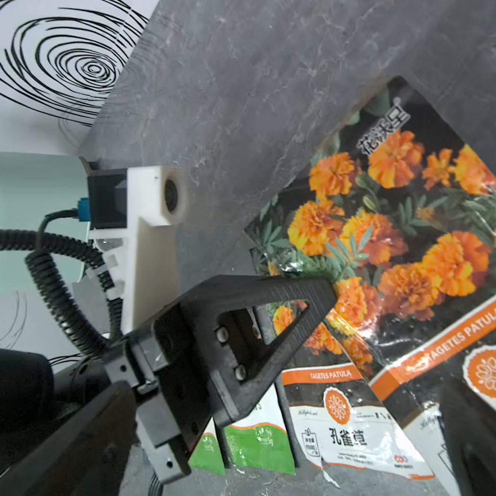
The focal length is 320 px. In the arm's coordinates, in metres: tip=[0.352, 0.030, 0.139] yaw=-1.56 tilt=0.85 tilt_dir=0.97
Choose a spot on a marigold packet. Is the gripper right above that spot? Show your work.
Marigold packet: at (468, 301)
Going straight down, the gripper lands at: (414, 319)
Gap right in the picture ≈ 0.022 m
Gap up in the picture ≈ 0.011 m
Picture right, in the arm's axes = (cos(yaw), sin(yaw)) = (cos(-1.56), sin(-1.56)) = (0.011, -1.000)
Picture up, in the arm's axes = (-sin(yaw), cos(yaw)) = (1.000, 0.011)
Move = gap right * picture right + gap up * picture up = 0.022 * (0.011, -1.000) + 0.011 * (1.000, 0.011) = (0.011, -0.022) m
Goal = tip + move = (0.352, 0.030) + (0.011, -0.022) = (0.363, 0.008) m
Distance to move = sqrt(0.011^2 + (-0.022)^2) = 0.025 m
Lined up (within 0.02 m)? 0.025 >= 0.02, so no
